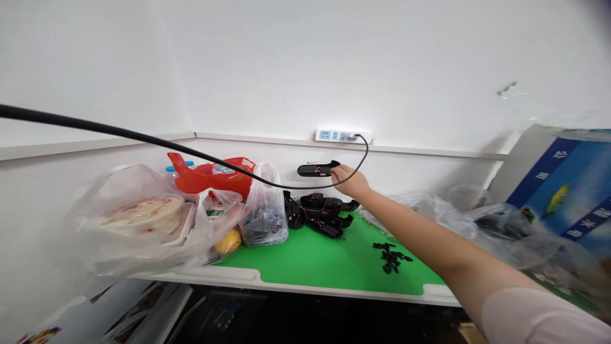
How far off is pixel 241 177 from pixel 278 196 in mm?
156

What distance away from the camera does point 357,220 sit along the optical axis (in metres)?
0.558

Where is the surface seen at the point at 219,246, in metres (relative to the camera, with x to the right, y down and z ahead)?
(-0.219, 0.240, 0.368)

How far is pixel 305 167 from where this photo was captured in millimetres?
492

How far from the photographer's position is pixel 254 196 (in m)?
0.412

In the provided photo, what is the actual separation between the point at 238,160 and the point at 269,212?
311 millimetres

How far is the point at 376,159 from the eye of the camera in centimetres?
61.2

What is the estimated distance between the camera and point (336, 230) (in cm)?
45.6

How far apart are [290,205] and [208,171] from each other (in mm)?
322

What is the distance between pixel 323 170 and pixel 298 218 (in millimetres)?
238

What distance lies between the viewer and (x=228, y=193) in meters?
0.379

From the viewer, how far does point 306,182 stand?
0.635 meters

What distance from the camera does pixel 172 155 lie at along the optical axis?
335 mm

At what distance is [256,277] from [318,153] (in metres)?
0.486

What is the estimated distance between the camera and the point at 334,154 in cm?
55.3

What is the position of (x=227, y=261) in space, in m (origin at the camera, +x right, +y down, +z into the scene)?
(-0.199, 0.287, 0.366)

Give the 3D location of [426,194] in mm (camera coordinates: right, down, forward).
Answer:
(431, 110, 553)
